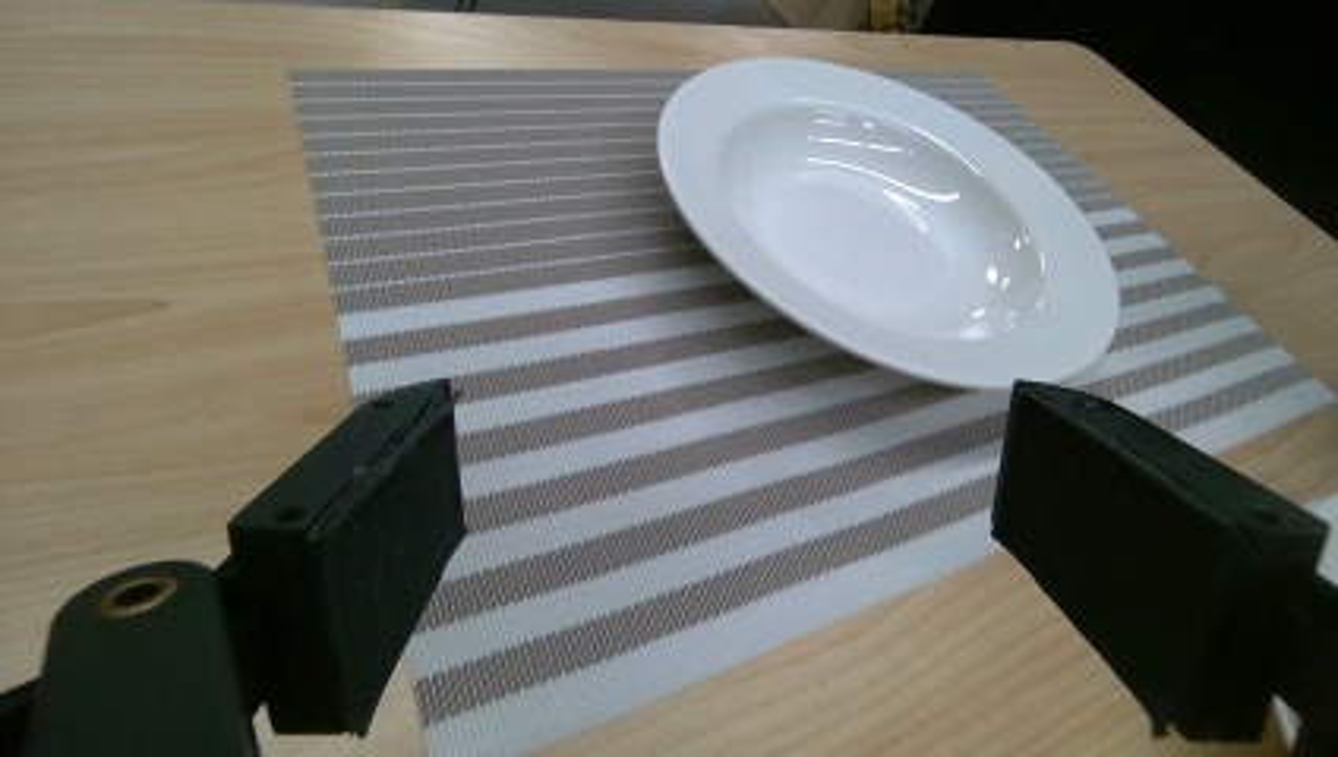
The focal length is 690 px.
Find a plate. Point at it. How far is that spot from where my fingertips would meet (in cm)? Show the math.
Where the fingertips would meet: at (727, 424), depth ≈ 11.4 cm
Plate: at (872, 209), depth ≈ 33.9 cm
Forward = object depth − fingertip depth = 33.9 − 11.4 = 22.5 cm
Right of the fingertips ≈ 9.1 cm
Down from the fingertips ≈ -9.1 cm
Total distance = √(forward² + right² + down²) = √(22.5² + 9.1² + (-9.1)²) = 25.9 cm
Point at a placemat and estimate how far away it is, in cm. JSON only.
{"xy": [727, 484], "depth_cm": 23.0}
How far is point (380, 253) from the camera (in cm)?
25.1
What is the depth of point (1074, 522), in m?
0.079
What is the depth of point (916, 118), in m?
0.353
